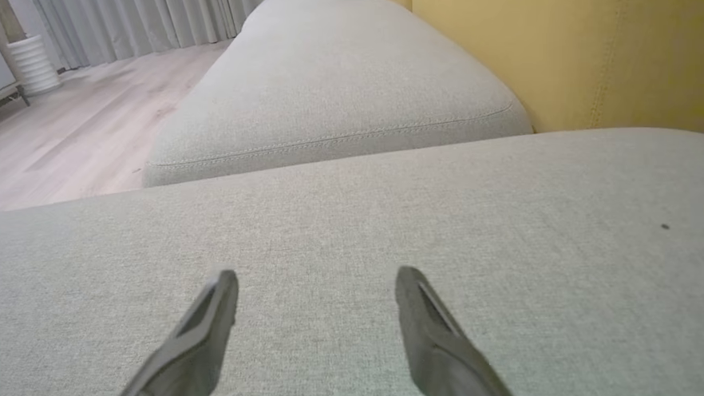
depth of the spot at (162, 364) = 0.070 m
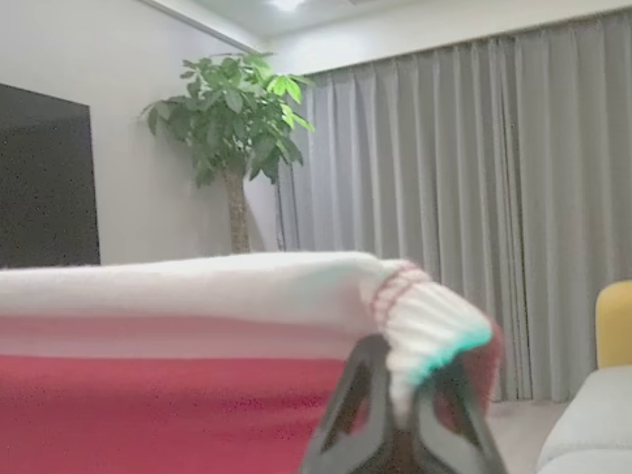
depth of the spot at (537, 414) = 3.049 m
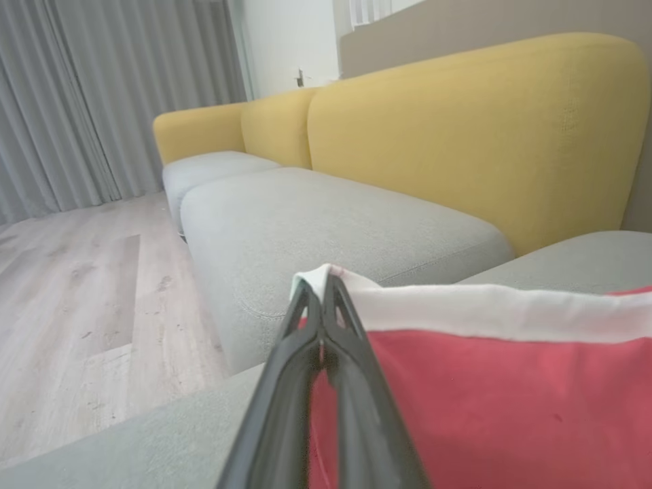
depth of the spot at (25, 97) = 2.577 m
